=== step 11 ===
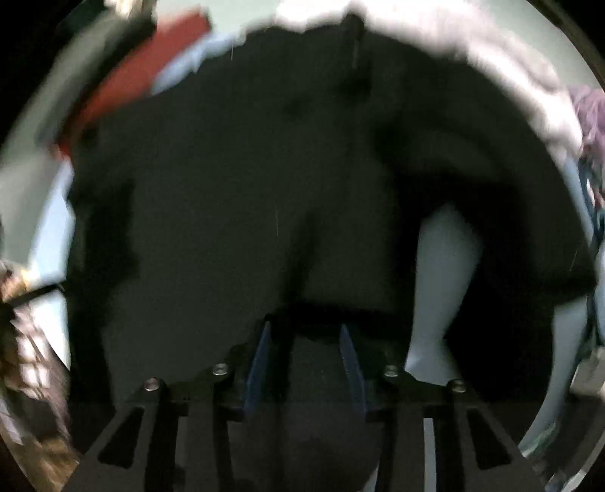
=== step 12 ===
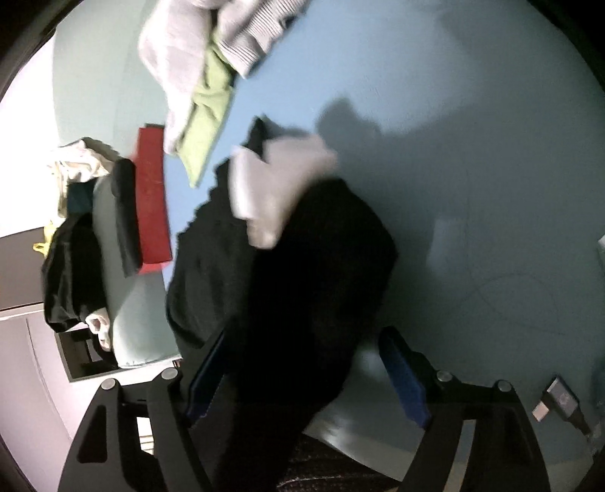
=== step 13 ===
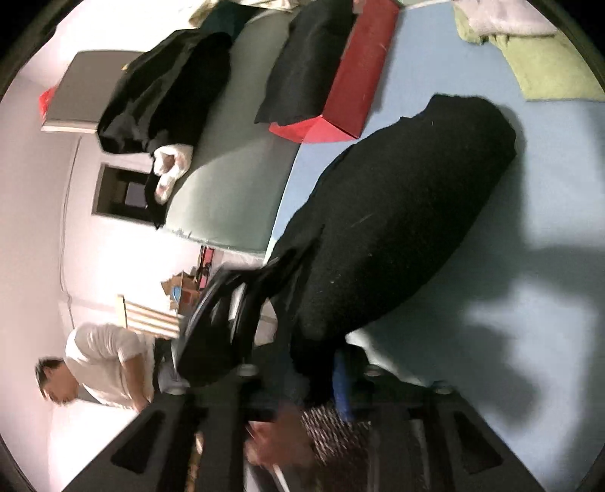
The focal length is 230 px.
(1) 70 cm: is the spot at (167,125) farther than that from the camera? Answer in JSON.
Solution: {"estimate": false}
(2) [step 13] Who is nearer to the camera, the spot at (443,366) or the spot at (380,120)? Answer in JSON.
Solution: {"estimate": "spot at (443,366)"}
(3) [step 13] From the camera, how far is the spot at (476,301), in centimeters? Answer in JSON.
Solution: {"estimate_cm": 14.6}
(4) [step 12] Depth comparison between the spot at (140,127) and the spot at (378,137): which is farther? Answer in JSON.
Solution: {"estimate": "spot at (140,127)"}
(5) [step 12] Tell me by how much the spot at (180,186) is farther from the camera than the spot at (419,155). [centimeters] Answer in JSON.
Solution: {"estimate_cm": 26.4}
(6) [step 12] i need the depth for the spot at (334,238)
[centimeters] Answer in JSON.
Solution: {"estimate_cm": 10.0}
